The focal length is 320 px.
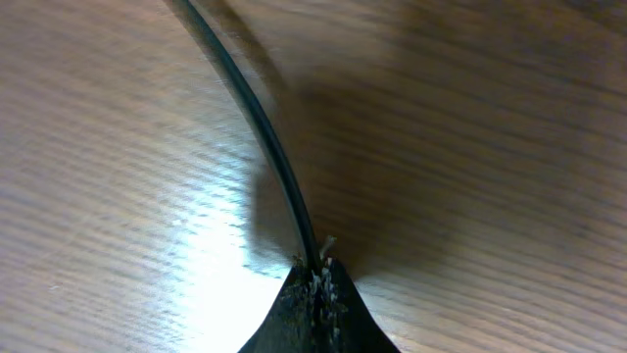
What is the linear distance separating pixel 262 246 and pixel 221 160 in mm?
28

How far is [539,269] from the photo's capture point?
0.091m

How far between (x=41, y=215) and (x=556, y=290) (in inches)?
6.19

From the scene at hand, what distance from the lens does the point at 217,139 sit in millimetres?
87

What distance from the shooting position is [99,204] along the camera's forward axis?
95mm

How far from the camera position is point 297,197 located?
3.45 inches

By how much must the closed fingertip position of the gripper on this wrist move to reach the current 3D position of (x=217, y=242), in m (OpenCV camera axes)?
(-0.028, -0.015, 0.001)

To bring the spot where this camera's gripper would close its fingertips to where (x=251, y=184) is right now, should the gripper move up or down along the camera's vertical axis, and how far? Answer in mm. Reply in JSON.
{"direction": "up", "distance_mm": 32}

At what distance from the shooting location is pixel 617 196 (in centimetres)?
8.4

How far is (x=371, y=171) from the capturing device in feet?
0.283

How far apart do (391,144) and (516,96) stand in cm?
3.3

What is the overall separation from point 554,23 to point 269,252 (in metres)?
0.094

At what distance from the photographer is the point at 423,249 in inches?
3.60

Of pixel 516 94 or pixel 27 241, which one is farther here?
pixel 27 241

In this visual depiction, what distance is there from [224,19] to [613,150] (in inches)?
4.10

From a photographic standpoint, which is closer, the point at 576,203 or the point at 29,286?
the point at 576,203

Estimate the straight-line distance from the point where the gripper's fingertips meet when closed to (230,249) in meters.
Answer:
0.027

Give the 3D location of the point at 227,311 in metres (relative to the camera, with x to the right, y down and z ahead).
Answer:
(-0.027, 0.044, 0.102)

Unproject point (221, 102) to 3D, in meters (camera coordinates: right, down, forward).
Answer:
(-0.024, -0.019, 0.084)

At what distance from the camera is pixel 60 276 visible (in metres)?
0.103

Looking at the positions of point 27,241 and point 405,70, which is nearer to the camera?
point 405,70

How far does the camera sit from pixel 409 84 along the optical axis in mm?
80

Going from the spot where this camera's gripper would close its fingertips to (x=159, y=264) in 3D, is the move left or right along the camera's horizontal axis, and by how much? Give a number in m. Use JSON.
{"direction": "left", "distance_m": 0.047}

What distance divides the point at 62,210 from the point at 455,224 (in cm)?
11.7

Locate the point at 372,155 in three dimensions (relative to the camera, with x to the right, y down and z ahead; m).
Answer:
(0.017, -0.005, 0.085)
